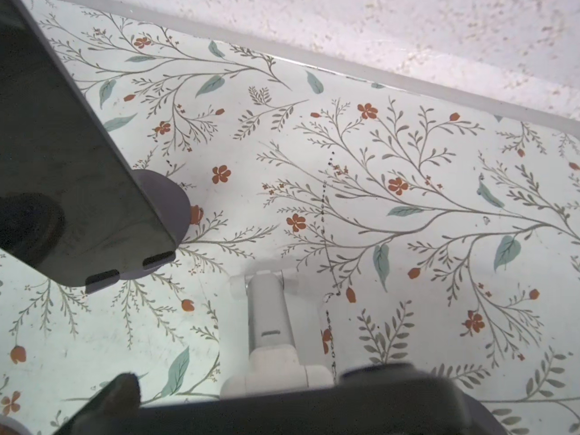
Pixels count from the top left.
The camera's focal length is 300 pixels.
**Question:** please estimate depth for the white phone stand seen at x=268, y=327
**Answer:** about 0.143 metres

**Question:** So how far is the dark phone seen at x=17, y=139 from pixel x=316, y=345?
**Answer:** about 0.180 metres

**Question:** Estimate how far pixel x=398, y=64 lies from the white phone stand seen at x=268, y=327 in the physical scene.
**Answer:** about 0.299 metres

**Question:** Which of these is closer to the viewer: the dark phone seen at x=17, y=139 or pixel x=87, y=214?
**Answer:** the dark phone seen at x=17, y=139

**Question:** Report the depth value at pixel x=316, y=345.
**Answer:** about 0.195 metres

